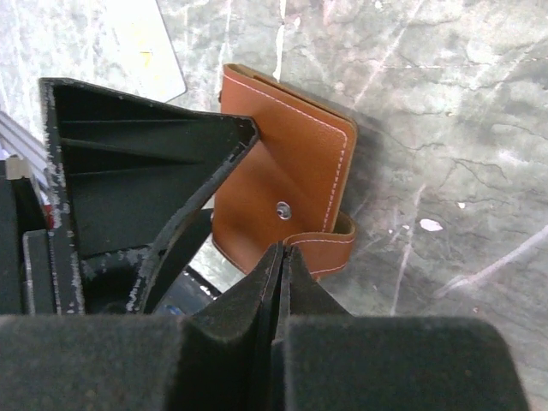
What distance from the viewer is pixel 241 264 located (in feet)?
0.69

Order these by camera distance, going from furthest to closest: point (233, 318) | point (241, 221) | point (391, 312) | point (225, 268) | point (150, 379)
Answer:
point (225, 268) > point (241, 221) > point (391, 312) > point (233, 318) > point (150, 379)

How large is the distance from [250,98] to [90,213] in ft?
0.27

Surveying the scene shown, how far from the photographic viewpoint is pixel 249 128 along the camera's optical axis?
0.16 metres

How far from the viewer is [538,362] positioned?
130 mm

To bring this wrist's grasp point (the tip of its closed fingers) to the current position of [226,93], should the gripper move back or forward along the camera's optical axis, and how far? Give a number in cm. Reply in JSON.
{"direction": "forward", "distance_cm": 2.7}

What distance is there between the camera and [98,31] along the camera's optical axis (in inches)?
10.38

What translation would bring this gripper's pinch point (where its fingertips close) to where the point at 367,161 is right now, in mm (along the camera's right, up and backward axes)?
(34, 36, -1)

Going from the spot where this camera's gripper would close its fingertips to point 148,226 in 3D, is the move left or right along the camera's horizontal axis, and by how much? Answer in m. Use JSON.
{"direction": "left", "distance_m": 0.045}

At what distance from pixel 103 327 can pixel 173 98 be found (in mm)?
217

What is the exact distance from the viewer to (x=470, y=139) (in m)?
0.12

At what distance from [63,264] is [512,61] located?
0.441 ft

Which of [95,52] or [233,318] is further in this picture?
[95,52]

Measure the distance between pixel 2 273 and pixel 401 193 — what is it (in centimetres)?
13.8

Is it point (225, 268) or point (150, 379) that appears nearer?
point (150, 379)

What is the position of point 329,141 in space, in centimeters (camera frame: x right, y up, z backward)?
(2.2, 2.5, -14.3)

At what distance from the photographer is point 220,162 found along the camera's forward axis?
148 mm

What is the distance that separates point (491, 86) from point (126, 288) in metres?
0.12

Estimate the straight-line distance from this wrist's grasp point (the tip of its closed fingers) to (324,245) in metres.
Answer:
0.02

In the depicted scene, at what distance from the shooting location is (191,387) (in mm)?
37

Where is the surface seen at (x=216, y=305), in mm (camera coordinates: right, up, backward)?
(-13, -23, -85)

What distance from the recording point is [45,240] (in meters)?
0.10

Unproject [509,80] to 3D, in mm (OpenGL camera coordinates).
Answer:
(70, 37, -105)

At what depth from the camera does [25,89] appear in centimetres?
42.8

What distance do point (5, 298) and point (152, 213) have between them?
1.89 inches

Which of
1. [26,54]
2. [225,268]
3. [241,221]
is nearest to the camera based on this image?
[241,221]

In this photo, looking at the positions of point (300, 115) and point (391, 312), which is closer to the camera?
point (300, 115)
